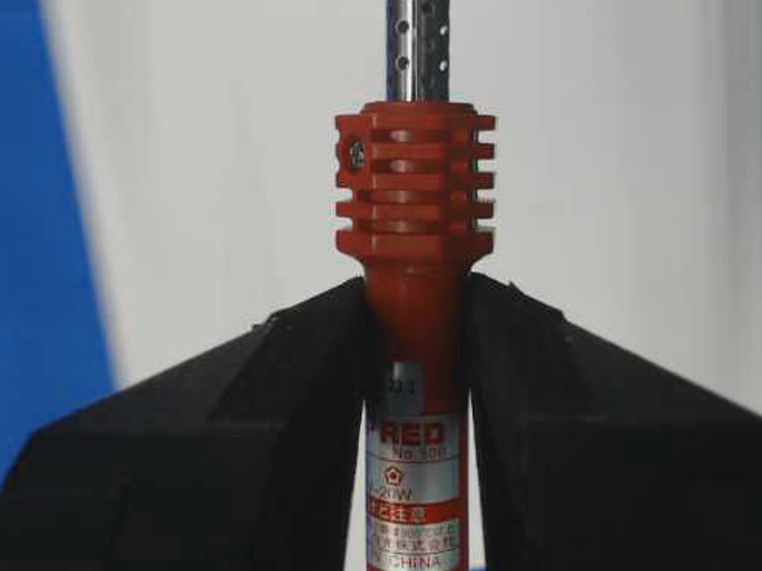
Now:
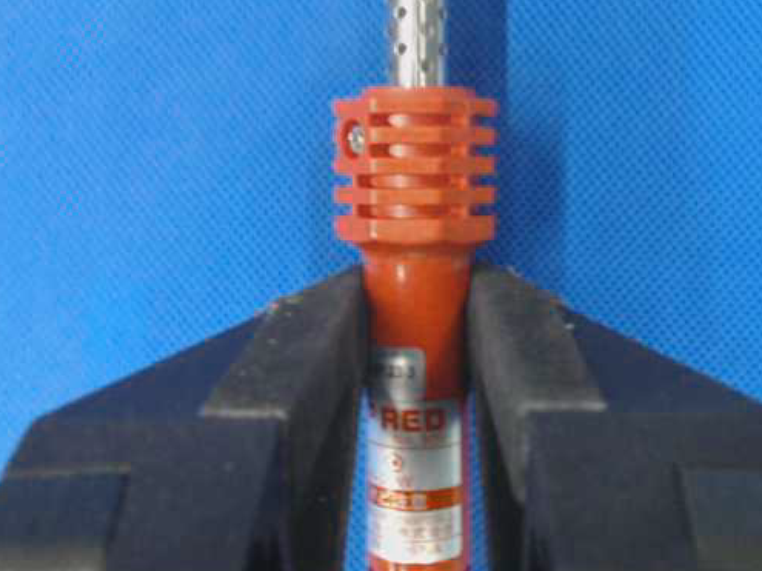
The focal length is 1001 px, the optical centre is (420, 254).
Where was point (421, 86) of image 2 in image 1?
moved
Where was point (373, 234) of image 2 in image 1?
moved
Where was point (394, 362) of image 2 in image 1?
moved
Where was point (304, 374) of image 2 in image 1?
on the gripper
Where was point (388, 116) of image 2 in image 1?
moved
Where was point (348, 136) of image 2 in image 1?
moved
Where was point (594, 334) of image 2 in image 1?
on the gripper
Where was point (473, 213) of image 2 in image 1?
moved
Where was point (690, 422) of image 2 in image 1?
on the gripper
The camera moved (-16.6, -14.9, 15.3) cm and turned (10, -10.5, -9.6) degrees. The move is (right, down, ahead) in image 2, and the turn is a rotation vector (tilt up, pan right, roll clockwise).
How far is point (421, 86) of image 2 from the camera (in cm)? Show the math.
Match in image 1: it moved, so can't triangulate
Estimated depth ≈ 15.0 cm
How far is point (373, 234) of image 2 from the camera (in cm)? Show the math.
Match in image 1: it moved, so can't triangulate
Estimated depth ≈ 14.4 cm
